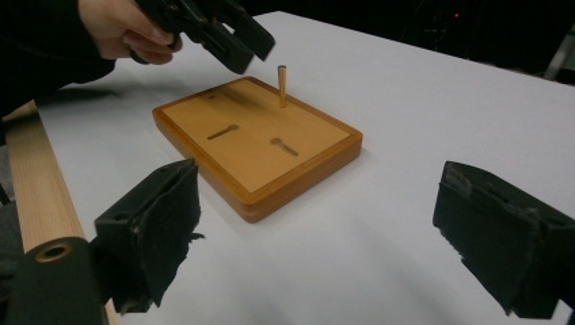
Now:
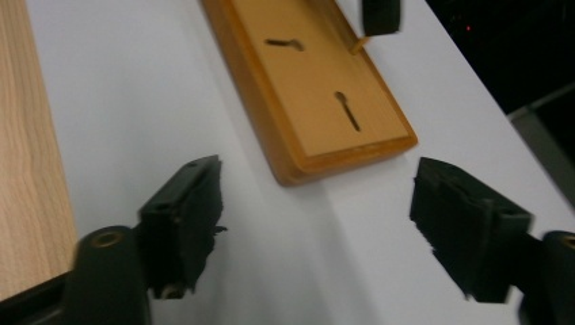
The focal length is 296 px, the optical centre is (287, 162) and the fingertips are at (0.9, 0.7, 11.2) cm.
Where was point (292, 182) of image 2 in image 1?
[251, 216]
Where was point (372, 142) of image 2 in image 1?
[311, 157]
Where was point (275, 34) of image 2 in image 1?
[215, 129]
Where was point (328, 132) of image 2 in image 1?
[268, 169]
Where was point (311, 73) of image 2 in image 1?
[247, 139]
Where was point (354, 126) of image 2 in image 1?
[292, 154]
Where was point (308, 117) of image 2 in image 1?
[249, 167]
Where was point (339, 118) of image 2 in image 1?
[277, 155]
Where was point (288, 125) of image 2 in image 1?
[231, 180]
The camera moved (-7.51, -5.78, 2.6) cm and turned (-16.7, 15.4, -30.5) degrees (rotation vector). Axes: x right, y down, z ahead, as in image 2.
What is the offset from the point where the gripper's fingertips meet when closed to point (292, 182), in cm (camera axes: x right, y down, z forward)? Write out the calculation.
Same point in image 1: (251, 216)
Lens distortion: small
Corrected for the turn = (251, 216) rotated by (16.7, -15.4, 30.5) degrees = (167, 83)
Parallax in x = 167 - 292 = -125 px
Pixels from centre = 167 - 287 = -120 px
Depth = (focal length * move right - pixels from centre * move ahead) / parallax = (296 * (-7.51) - (-120) * 2.6) / (-125) = (-2222.96 - (-312)) / (-125) = -1910.96 / (-125) = 15.3 cm
Right of the camera = (x - centre x) * depth / focal length = (292 - 287) * 15.3 / 296 = 0.3 cm
Down from the camera = (y - centre y) * depth / focal length = (182 - 162) * 15.3 / 296 = 1.0 cm
Offset = (right, down, depth) - fingertips = (0.3, 1.0, 15.3) - (0.9, 0.7, 11.2) = (-0.6, 0.3, 4.1) cm
Between the fingers? no
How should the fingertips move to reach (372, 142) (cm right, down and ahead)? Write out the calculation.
Same point in image 1: (311, 157)
Lens distortion: small
Corrected for the turn = (311, 157) rotated by (16.7, -15.4, 30.5) degrees = (256, 63)
Parallax in x = 256 - 372 = -116 px
Pixels from centre = 256 - 287 = -31 px
Depth = (focal length * move right - pixels from centre * move ahead) / parallax = (296 * (-7.51) - (-31) * 2.6) / (-116) = (-2222.96 - (-80.6)) / (-116) = -2142.36 / (-116) = 18.5 cm
Right of the camera = (x - centre x) * depth / focal length = (372 - 287) * 18.5 / 296 = 5.3 cm
Down from the camera = (y - centre y) * depth / focal length = (142 - 162) * 18.5 / 296 = -1.2 cm
Offset = (right, down, depth) - fingertips = (5.3, -1.2, 18.5) - (0.9, 0.7, 11.2) = (4.4, -1.9, 7.3) cm
Between the fingers? no
